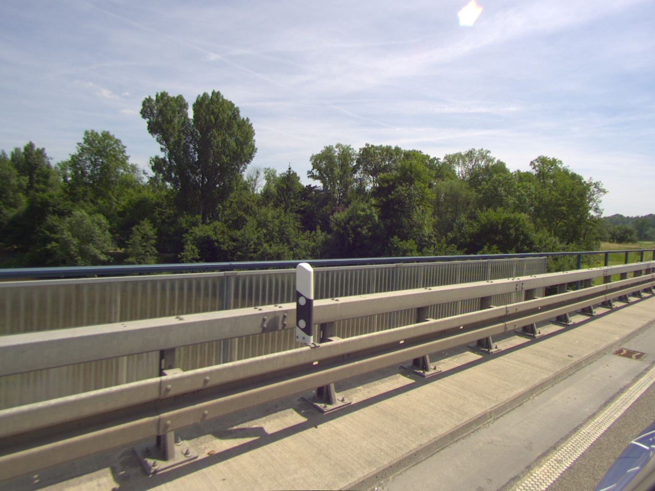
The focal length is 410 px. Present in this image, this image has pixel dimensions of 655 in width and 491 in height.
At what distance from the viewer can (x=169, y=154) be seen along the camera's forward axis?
245 ft

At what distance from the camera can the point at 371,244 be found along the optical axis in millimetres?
60985

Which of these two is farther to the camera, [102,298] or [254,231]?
[254,231]

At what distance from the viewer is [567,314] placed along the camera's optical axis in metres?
6.91

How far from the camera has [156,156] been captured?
259 ft

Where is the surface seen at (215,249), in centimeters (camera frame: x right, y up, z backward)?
(-1974, -65, -7086)

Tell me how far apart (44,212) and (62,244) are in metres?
13.5

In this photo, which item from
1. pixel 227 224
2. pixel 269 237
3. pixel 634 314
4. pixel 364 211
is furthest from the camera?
pixel 227 224

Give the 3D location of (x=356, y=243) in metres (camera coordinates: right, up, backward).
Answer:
(4.33, 0.36, -61.14)

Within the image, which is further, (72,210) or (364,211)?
(72,210)

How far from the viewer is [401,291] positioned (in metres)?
5.37

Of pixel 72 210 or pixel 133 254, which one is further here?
pixel 72 210

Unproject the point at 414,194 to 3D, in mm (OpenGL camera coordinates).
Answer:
(13873, 7819, -64793)

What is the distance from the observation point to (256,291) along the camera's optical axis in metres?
65.2

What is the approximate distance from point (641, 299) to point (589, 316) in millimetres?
3510

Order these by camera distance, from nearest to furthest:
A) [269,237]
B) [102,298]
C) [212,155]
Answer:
[102,298] → [269,237] → [212,155]

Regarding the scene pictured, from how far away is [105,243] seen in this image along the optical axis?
7082 centimetres

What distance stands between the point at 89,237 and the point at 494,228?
64.9 m

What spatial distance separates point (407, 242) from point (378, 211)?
967 cm

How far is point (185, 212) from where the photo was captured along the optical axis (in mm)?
74572

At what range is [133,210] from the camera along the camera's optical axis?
242 ft

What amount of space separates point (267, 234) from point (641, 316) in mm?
60596

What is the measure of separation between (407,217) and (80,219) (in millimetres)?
55067
